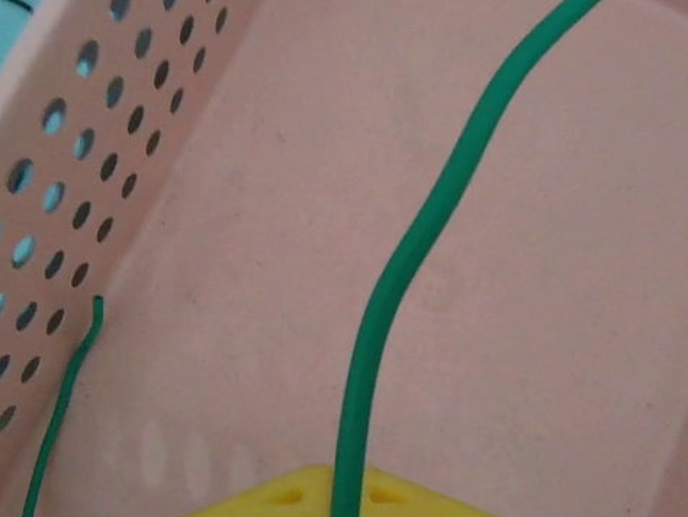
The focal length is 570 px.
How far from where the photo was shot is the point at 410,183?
19.5 centimetres

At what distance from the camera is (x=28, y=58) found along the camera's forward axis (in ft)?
0.36

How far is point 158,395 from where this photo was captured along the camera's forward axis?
0.582ft

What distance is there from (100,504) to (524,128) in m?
0.19

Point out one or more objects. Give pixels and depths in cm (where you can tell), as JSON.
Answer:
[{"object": "green cable", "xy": [411, 257]}, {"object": "pink basket", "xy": [90, 148], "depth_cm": 14.0}]

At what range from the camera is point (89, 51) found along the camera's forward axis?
12.4 centimetres

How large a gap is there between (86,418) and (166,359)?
3.1cm

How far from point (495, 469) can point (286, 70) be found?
0.494 ft

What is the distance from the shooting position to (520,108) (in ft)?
0.67

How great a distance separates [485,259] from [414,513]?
131 millimetres

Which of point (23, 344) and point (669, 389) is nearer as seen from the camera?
point (23, 344)

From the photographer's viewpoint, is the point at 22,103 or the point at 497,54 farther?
the point at 497,54

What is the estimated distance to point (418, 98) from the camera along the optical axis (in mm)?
201

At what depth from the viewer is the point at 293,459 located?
177 mm

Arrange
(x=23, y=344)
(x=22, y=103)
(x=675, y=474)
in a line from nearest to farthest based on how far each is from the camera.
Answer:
(x=22, y=103), (x=23, y=344), (x=675, y=474)

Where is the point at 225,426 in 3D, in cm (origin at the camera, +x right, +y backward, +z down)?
(-3.7, -17.7, 5.3)

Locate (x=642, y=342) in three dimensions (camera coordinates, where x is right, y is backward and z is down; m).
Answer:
(0.100, -0.192, 0.028)

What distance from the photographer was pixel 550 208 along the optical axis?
0.648 feet
